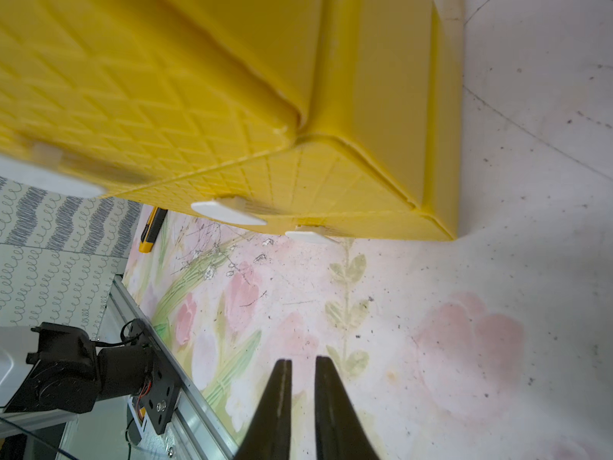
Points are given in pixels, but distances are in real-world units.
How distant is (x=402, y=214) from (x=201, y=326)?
316 mm

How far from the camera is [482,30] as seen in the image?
18.5 centimetres

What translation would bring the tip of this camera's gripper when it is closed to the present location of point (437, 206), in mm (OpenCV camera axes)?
(63, -59, 26)

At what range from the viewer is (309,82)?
0.052 meters

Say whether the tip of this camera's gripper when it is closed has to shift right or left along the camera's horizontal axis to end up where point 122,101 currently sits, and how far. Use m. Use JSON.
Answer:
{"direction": "left", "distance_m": 0.033}

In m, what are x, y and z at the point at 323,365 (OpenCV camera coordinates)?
(0.006, 0.043, 0.088)

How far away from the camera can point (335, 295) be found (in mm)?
221

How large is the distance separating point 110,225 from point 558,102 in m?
0.756

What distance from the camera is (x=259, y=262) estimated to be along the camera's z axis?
0.294 m

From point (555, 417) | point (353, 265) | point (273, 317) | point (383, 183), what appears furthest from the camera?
point (273, 317)

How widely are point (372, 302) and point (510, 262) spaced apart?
8.9 cm

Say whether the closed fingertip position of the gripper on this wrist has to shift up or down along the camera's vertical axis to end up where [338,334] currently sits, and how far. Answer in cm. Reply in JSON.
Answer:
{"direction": "down", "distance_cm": 3.0}

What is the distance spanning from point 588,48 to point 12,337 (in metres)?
0.559

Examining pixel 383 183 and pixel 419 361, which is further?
pixel 419 361

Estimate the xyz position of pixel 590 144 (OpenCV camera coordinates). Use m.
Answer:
(0.151, -0.042, 0.140)

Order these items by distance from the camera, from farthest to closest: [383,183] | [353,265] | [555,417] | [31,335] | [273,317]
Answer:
[31,335], [273,317], [353,265], [555,417], [383,183]

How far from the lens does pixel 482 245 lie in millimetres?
162

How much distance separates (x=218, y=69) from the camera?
0.040 metres

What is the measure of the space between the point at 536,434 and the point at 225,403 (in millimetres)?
265

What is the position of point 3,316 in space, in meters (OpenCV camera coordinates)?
(-0.594, 0.157, 0.491)

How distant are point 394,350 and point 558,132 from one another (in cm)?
15.8

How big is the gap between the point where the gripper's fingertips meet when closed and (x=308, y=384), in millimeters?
144

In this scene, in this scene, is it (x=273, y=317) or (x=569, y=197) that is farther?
(x=273, y=317)

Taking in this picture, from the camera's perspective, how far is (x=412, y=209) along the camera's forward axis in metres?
0.110

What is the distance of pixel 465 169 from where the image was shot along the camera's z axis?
17.5 cm

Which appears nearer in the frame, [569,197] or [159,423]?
[569,197]

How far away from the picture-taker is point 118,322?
1.779 feet
